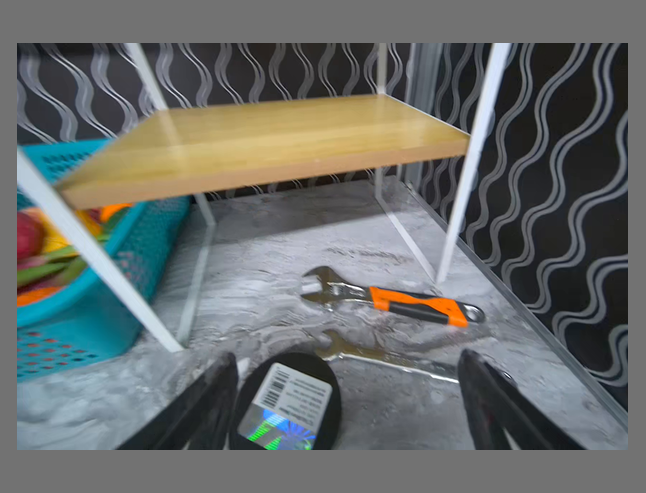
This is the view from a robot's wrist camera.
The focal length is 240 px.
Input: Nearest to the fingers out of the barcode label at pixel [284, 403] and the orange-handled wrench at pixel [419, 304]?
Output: barcode label
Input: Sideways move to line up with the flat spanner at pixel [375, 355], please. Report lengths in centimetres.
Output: right by 2.7
